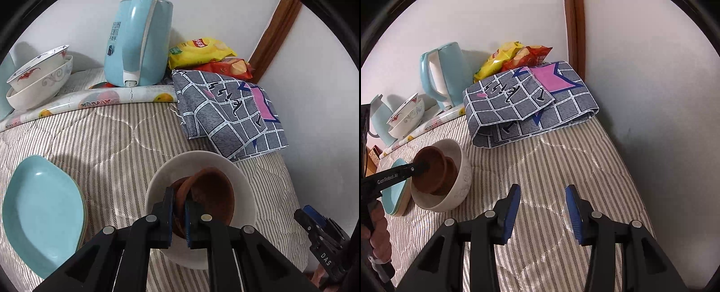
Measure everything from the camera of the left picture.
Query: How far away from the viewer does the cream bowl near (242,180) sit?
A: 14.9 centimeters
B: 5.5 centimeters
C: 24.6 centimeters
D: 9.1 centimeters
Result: A
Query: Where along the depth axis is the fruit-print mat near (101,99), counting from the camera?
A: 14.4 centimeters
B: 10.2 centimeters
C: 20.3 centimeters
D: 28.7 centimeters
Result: C
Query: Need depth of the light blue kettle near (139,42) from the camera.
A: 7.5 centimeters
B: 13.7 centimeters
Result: B
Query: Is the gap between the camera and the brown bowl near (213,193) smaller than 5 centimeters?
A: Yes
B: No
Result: B
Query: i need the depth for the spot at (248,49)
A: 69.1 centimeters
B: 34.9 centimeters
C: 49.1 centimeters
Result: B
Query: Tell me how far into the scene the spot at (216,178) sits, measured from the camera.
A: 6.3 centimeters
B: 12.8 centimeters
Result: B
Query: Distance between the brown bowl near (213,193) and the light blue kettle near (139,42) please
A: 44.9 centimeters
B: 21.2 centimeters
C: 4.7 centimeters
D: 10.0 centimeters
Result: B
